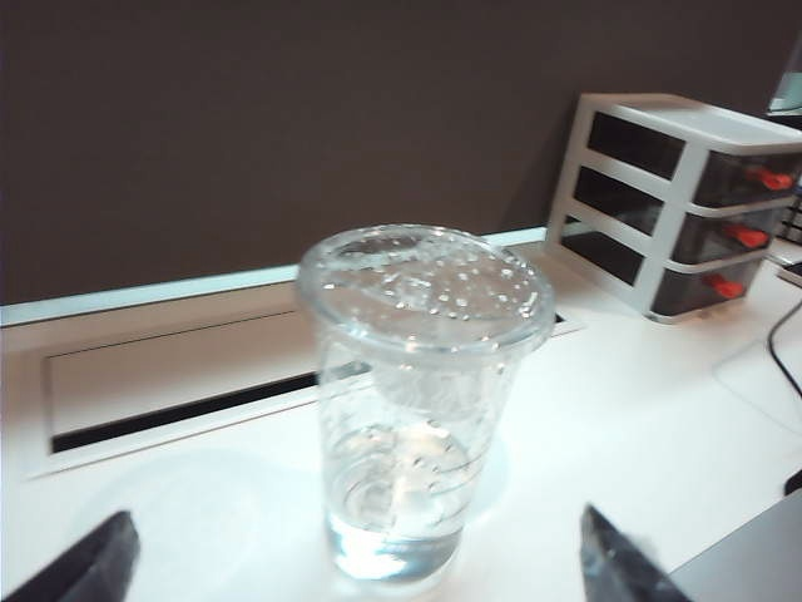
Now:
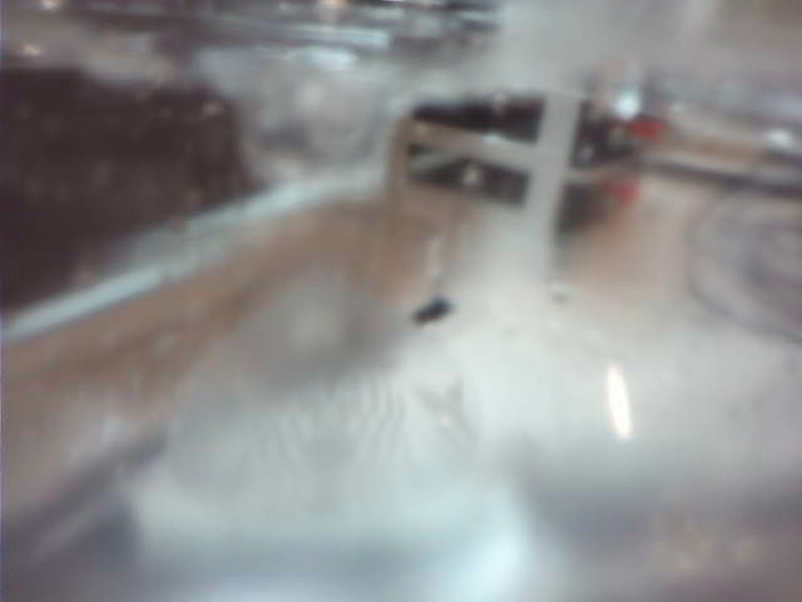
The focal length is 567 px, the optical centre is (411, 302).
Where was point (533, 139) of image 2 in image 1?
[650, 232]
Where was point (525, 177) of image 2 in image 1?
[641, 257]
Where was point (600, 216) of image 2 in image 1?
[702, 297]
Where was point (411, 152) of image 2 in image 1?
[567, 221]
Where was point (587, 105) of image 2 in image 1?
[691, 217]
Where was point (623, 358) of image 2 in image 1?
[655, 397]
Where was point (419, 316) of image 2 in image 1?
hidden
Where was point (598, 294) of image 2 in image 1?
[668, 353]
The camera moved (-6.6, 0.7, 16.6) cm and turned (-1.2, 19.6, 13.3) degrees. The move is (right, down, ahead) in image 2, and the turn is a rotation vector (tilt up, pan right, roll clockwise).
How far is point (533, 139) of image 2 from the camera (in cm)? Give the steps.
Same point in image 1: (650, 232)
Lens distortion: small
Without the rotation = (650, 232) rotated by (1.2, -19.6, -13.3) degrees = (424, 197)
Disparity in x = 424 - 533 = -109 px
Pixels from centre = 424 - 411 = 13 px
Depth = (focal length * move right - pixels from centre * move ahead) / disparity = (567 * (-6.6) - 13 * 16.6) / (-109) = (-3742.2 - 215.8) / (-109) = -3958 / (-109) = 36.3 cm
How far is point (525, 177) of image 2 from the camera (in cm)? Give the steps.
Same point in image 1: (641, 257)
Lens distortion: small
Without the rotation = (641, 257) rotated by (1.2, -19.6, -13.3) degrees = (421, 222)
Disparity in x = 421 - 525 = -104 px
Pixels from centre = 421 - 411 = 10 px
Depth = (focal length * move right - pixels from centre * move ahead) / disparity = (567 * (-6.6) - 10 * 16.6) / (-104) = (-3742.2 - 166) / (-104) = -3908.2 / (-104) = 37.6 cm
